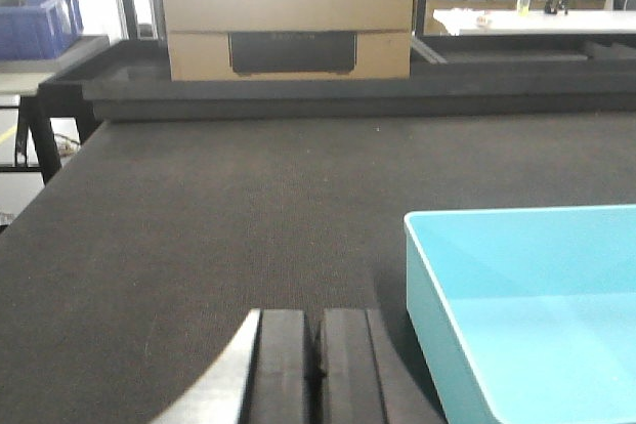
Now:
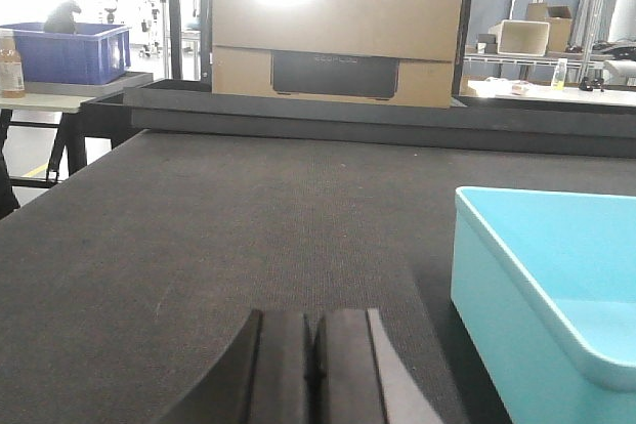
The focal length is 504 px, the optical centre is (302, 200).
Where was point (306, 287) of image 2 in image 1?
[279, 308]
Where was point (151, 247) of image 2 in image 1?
[132, 276]
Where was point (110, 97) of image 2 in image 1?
[67, 73]
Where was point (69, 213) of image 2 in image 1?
[49, 241]
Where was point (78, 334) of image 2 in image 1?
[78, 386]
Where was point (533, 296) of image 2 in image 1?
[462, 354]
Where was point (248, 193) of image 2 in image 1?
[218, 197]
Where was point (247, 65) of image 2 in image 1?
[205, 49]
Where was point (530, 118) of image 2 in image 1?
[486, 81]
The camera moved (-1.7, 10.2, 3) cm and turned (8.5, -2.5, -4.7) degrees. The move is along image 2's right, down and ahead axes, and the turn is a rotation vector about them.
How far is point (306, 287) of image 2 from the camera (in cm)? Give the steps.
In image 1: (279, 308)
Lens distortion: small
Corrected for the turn = (279, 308) rotated by (-8.5, 2.5, 4.7) degrees = (288, 388)
Parallax in y = 388 − 287 = 101 px
Pixels from centre = 388 − 200 = 188 px
Depth = (focal length × move down − pixels from centre × move ahead) / parallax = (504 × 10.2 − 188 × 3) / 101 = (5140.8 − 564) / 101 = 4576.8 / 101 = 45.3 cm
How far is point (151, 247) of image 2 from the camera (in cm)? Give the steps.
In image 1: (132, 276)
Lens distortion: small
Corrected for the turn = (132, 276) rotated by (-8.5, 2.5, 4.7) degrees = (142, 339)
Parallax in y = 339 − 247 = 92 px
Pixels from centre = 339 − 200 = 139 px
Depth = (focal length × move down − pixels from centre × move ahead) / parallax = (504 × 10.2 − 139 × 3) / 92 = (5140.8 − 417) / 92 = 4723.8 / 92 = 51.3 cm
